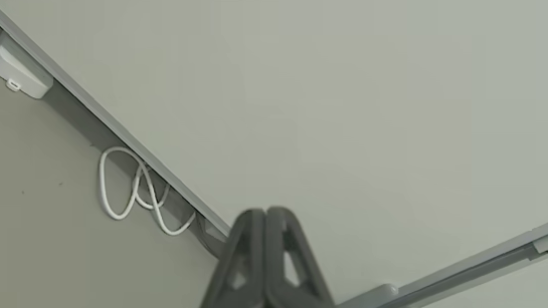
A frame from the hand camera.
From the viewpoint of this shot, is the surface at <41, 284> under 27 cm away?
no
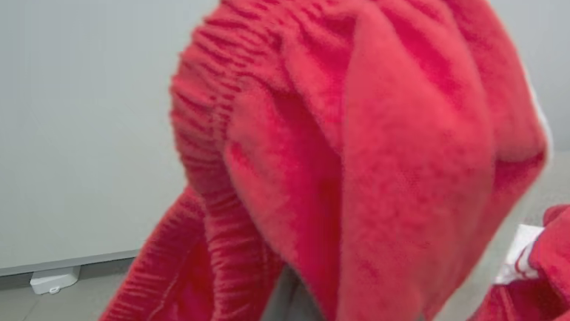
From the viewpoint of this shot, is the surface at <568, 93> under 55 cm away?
no
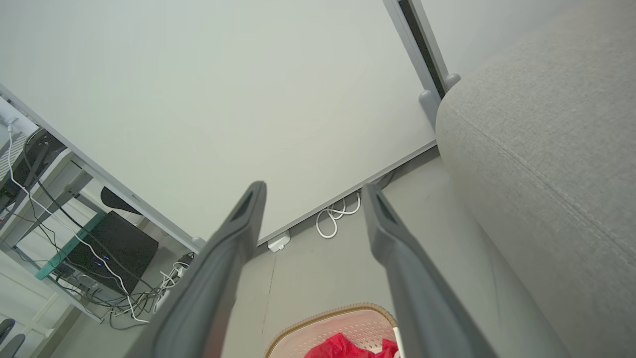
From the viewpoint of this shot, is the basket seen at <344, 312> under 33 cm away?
no
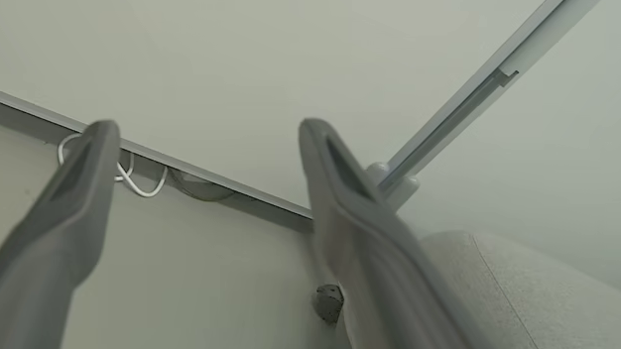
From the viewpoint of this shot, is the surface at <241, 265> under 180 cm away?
yes
